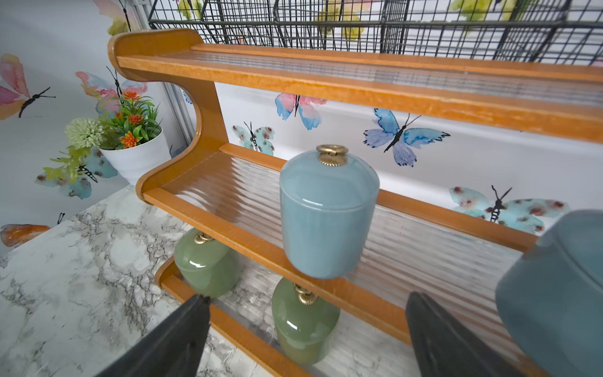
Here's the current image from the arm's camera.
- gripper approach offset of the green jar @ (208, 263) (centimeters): 13
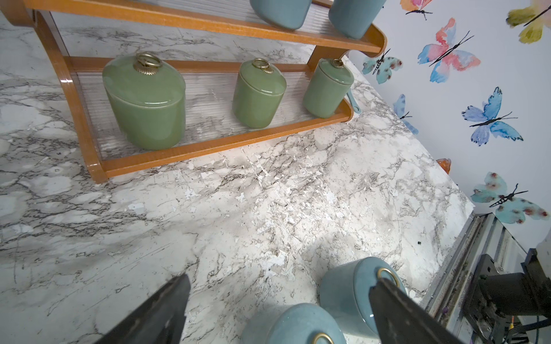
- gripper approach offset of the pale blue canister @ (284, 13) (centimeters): 21
